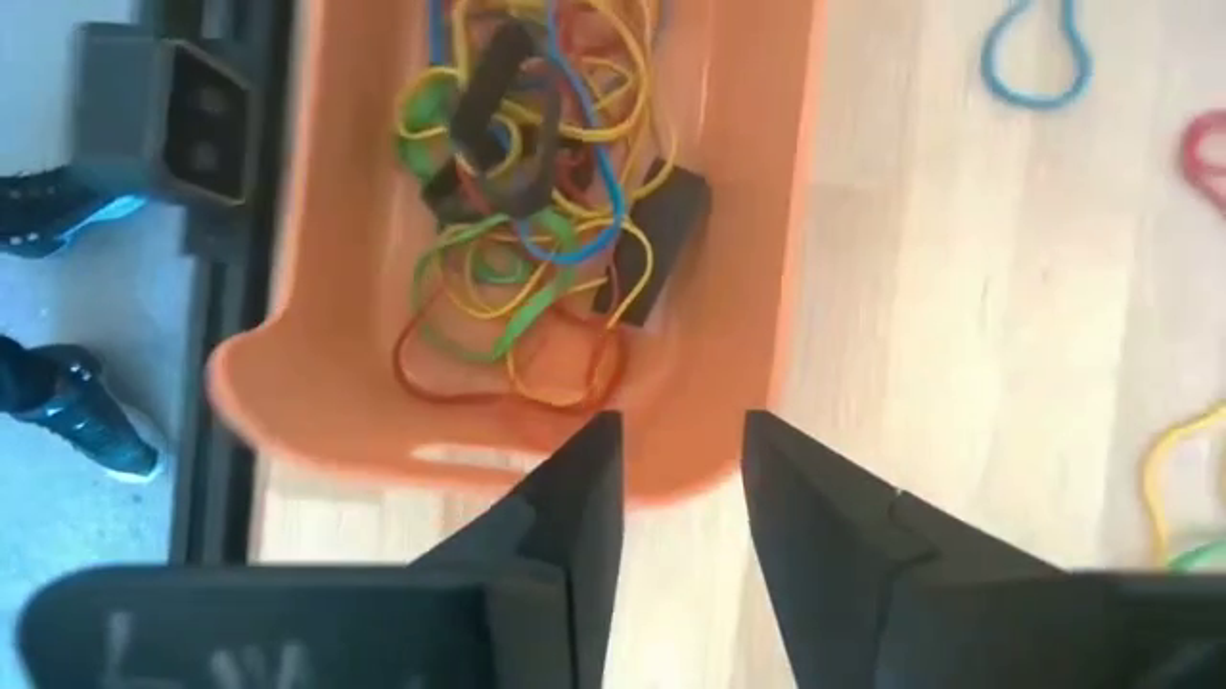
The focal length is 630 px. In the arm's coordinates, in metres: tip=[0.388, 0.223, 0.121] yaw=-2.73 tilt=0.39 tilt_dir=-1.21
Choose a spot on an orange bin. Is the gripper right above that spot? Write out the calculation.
Orange bin: at (309, 395)
Where the gripper would land: (632, 405)
Error right in the image ≈ -0.093 m
Error up in the image ≈ 0.006 m
Image right, in the arm's axes = (cos(yaw), sin(yaw)) = (cos(-2.73), sin(-2.73)) = (-0.916, -0.400)
Image up, in the arm's axes = (-sin(yaw), cos(yaw)) = (0.400, -0.916)
Move = error right · image right + error up · image up = -0.093 · (-0.916, -0.400) + 0.006 · (0.400, -0.916) = (0.088, 0.032) m
Goal = tip + move = (0.388, 0.223) + (0.088, 0.032) = (0.476, 0.255) m
Length of the move = √(0.088² + 0.032²) = 0.094 m
Lined up (within 0.02 m)? 0.094 ≥ 0.02, so no
